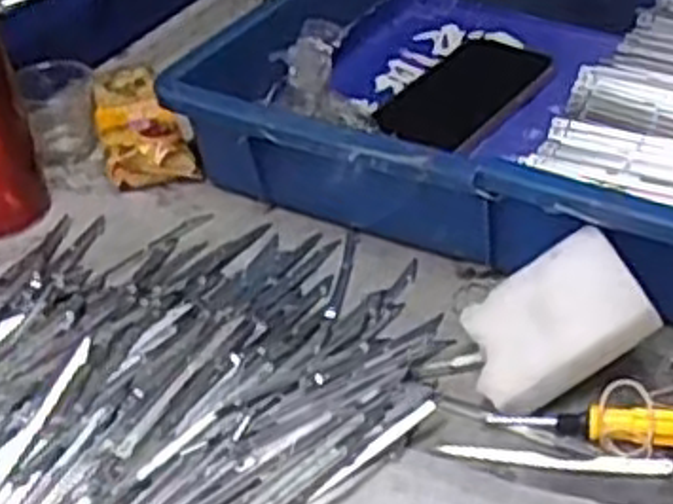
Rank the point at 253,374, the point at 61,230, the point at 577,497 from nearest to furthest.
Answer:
the point at 577,497, the point at 253,374, the point at 61,230

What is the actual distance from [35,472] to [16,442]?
0.017 meters

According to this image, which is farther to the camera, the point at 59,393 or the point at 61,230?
the point at 61,230

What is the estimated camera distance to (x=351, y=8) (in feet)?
2.516

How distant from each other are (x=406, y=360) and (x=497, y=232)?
0.081m

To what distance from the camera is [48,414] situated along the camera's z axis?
0.498m

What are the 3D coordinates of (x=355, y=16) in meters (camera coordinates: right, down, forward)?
(0.014, -0.166, 0.770)

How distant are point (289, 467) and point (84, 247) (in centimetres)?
21.4

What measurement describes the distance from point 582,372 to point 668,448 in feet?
0.162

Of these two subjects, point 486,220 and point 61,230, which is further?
point 61,230

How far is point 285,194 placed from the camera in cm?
63.1

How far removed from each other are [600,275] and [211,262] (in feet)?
0.719

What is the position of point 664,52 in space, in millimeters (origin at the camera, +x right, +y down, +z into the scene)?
(195, -119, 635)

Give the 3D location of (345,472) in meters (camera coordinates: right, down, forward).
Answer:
(0.005, 0.096, 0.481)

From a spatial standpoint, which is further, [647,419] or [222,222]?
[222,222]

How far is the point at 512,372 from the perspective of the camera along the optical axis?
0.492 m

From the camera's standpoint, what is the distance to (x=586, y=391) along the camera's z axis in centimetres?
49.1

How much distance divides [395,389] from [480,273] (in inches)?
3.83

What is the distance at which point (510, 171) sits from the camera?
0.519m

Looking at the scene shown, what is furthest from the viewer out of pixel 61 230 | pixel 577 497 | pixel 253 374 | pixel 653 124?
pixel 61 230

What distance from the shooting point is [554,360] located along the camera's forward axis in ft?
1.588

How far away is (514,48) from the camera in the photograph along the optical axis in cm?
74.7

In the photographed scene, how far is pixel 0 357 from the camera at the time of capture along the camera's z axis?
1.724 feet
